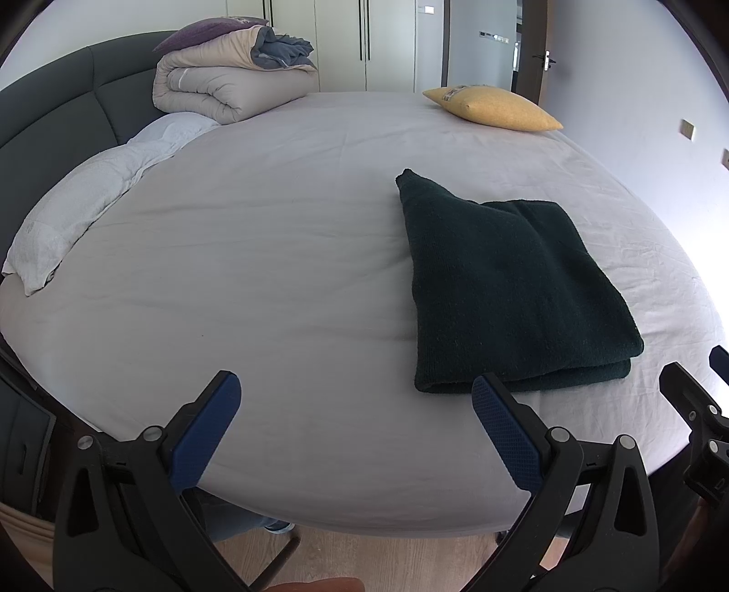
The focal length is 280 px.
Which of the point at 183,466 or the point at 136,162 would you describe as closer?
the point at 183,466

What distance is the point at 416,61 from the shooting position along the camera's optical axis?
5.155 ft

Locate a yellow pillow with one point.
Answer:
[497,107]

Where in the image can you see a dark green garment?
(510, 292)

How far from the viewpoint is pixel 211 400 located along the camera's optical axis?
0.086 m

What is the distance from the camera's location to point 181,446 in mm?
61

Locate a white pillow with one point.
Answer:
(82, 214)

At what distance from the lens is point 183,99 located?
0.571 m

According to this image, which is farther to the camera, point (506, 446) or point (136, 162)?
point (136, 162)

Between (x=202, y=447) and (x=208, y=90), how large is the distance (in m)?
0.895

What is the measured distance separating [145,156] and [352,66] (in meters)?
1.892

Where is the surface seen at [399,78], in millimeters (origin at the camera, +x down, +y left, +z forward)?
(-1667, -324, 1676)

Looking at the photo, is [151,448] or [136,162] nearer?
[151,448]

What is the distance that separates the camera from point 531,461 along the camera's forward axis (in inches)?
2.47

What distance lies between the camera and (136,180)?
31.8 cm

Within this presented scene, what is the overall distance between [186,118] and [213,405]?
2.878 ft

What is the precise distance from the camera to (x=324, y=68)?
158.4cm

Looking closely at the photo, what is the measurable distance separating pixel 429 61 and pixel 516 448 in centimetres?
254.2

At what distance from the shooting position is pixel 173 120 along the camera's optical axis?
1.930 ft

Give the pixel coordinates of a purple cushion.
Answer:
[203,33]

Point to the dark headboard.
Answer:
(55,119)

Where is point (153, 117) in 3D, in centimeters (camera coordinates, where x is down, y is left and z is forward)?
(-57.3, 65.3, 58.9)
